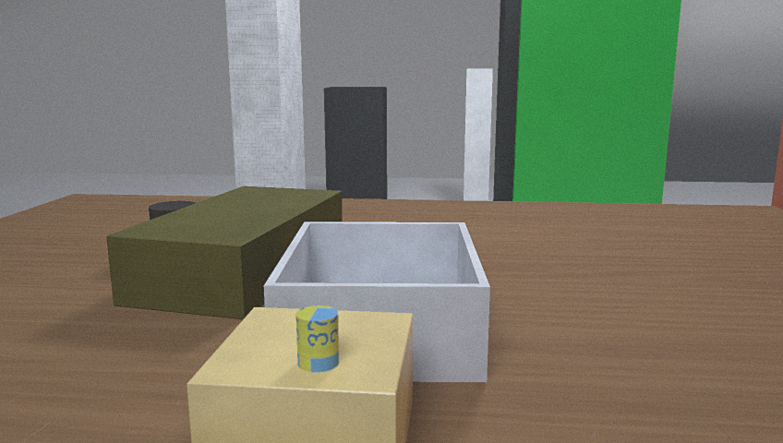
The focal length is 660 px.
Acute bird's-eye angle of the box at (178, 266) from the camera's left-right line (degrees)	75 deg
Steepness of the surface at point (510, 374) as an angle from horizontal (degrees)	0 deg
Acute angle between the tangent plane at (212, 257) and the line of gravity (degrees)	0 deg
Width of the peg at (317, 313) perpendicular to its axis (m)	0.020 m
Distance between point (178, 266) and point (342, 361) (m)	0.254 m
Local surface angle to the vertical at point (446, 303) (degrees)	0 deg
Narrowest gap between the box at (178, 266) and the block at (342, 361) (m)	0.125 m
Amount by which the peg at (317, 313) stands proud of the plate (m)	0.025 m
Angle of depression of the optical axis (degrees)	13 deg
